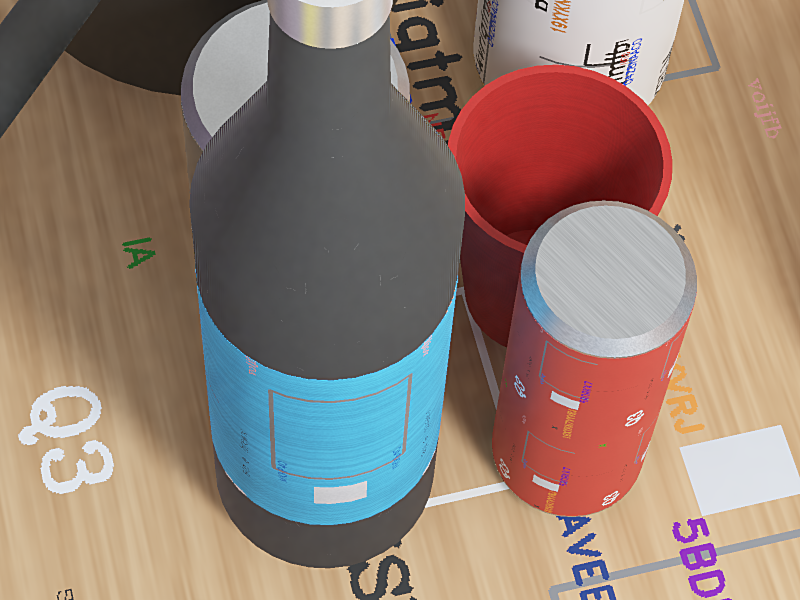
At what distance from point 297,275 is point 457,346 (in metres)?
0.221

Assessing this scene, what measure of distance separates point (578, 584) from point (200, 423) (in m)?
0.143

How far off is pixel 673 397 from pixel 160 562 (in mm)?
189

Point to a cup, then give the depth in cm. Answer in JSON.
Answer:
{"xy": [546, 169], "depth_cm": 81.1}

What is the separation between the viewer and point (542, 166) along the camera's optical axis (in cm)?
81.0

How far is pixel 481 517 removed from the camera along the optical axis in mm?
793

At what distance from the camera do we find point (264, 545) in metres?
0.779

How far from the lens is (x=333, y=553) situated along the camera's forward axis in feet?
2.527

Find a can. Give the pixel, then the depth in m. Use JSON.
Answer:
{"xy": [590, 355], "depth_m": 0.678}

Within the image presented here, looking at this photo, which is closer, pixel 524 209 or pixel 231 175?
pixel 231 175

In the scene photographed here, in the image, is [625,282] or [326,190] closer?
[326,190]

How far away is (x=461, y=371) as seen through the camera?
818 millimetres

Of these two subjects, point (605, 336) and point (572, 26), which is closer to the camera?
point (605, 336)

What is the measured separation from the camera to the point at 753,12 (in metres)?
0.892

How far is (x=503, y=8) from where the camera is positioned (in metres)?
0.813

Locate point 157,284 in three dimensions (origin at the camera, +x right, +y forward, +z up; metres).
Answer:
(-0.087, 0.830, 0.006)

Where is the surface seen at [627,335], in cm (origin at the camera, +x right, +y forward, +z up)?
(6.7, 67.6, -1.0)

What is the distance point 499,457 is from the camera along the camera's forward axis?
78.7cm

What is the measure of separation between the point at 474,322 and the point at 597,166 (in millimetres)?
74
